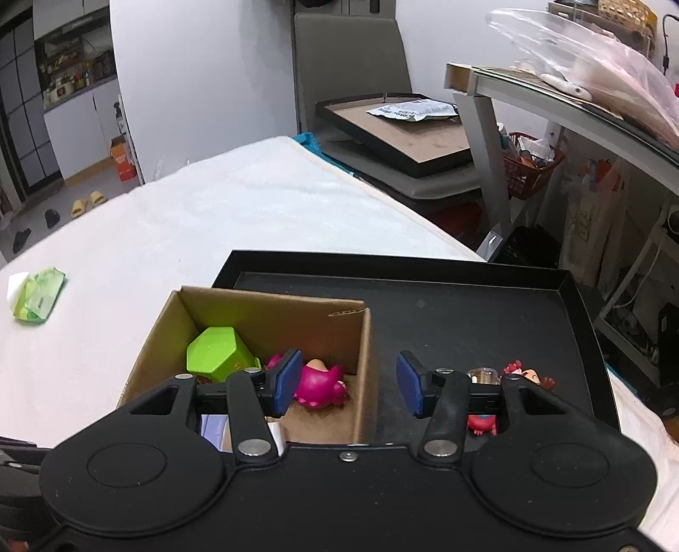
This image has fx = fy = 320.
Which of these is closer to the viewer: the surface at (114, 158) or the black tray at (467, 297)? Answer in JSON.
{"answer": "black tray at (467, 297)"}

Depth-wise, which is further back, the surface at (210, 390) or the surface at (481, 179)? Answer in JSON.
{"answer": "surface at (481, 179)"}

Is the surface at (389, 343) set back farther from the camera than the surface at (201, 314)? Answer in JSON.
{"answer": true}

